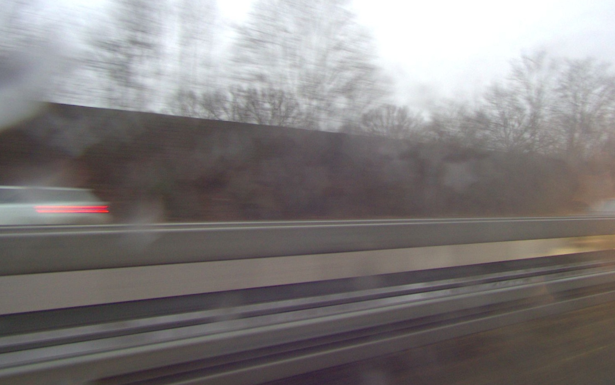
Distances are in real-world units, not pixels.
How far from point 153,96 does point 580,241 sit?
67.5 ft

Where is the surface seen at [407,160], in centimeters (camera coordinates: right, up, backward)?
(678, 209, -2709)

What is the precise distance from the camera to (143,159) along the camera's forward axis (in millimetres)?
21544

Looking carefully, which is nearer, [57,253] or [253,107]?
[57,253]

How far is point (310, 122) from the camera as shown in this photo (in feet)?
80.9

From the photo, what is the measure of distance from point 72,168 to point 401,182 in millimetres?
19568

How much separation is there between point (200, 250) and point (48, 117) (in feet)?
70.0

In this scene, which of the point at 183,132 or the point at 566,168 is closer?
the point at 183,132

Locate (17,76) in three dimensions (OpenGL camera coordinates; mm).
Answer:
(-12982, 4991, -19057)

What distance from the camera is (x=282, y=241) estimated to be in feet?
8.22

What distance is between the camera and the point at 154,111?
74.3 ft

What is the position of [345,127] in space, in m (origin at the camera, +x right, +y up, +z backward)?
(2.44, 4.04, -25.93)

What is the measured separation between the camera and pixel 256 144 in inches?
993

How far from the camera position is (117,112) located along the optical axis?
65.6 ft

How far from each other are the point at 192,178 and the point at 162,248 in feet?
66.6

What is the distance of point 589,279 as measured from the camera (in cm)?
381

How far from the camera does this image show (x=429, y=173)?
78.6 feet

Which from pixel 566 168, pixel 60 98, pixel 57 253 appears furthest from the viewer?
pixel 566 168

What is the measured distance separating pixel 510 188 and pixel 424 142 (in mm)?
7307

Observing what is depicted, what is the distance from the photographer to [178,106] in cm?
2165

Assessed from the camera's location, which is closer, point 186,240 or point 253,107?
point 186,240

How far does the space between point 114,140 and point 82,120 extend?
2552 millimetres

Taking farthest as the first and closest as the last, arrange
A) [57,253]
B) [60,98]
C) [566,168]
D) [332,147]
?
[566,168], [332,147], [60,98], [57,253]
